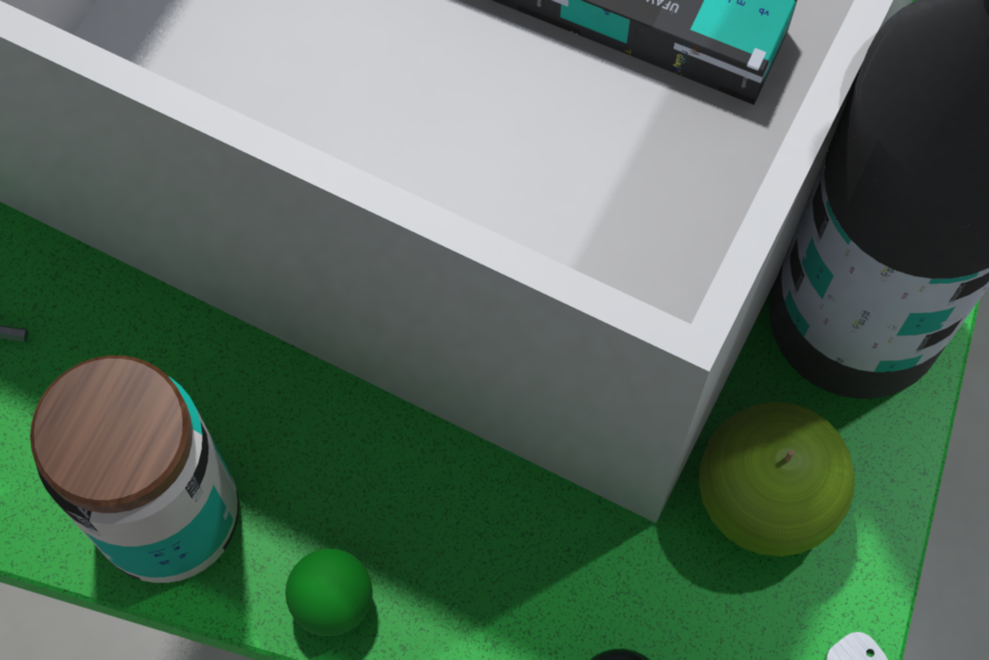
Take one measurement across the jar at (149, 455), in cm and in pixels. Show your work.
Physical size ~ 6.7 cm
Edges: (76, 523), (198, 412)
Size in pixels = sqrt((198 - 76)**2 + (523 - 412)**2) = 165 px
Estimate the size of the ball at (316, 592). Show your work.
Physical size ~ 3.9 cm
Edges: (285, 592), (372, 592)
Size in pixels = 372 - 285 = 87 px
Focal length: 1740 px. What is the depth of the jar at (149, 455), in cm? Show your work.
Distance = focal length * physical size / size in pixels = 1740 * 6.7 / 165 = 70.7 cm
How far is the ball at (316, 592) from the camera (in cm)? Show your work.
Distance = focal length * physical size / size in pixels = 1740 * 3.9 / 87 = 78.0 cm
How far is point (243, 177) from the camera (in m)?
0.68
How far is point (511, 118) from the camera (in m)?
0.90
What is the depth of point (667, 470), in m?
0.75
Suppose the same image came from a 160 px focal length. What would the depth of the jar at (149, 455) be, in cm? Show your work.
Distance = focal length * physical size / size in pixels = 160 * 6.7 / 165 = 6.5 cm
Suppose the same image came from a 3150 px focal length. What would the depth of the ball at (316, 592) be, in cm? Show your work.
Distance = focal length * physical size / size in pixels = 3150 * 3.9 / 87 = 141.2 cm
